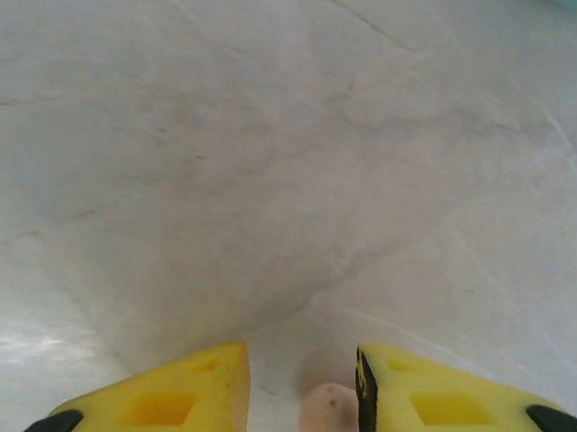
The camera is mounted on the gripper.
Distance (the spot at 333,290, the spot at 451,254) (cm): 3.0
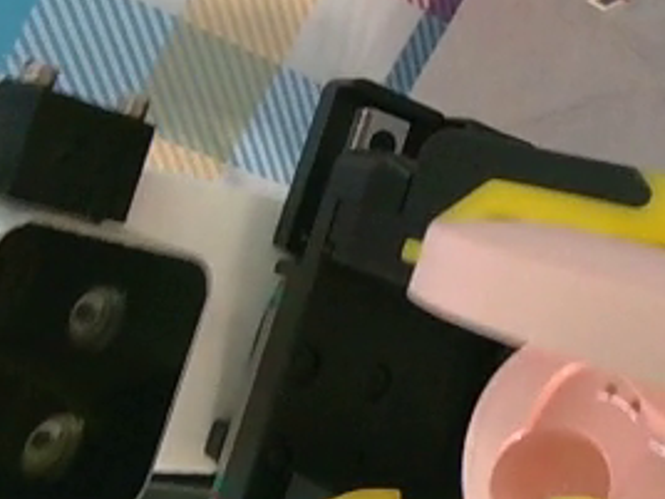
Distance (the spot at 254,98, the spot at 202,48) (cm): 5.7
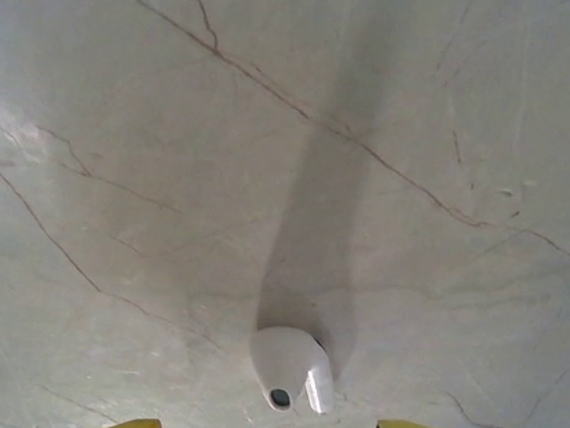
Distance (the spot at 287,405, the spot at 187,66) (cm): 6.6
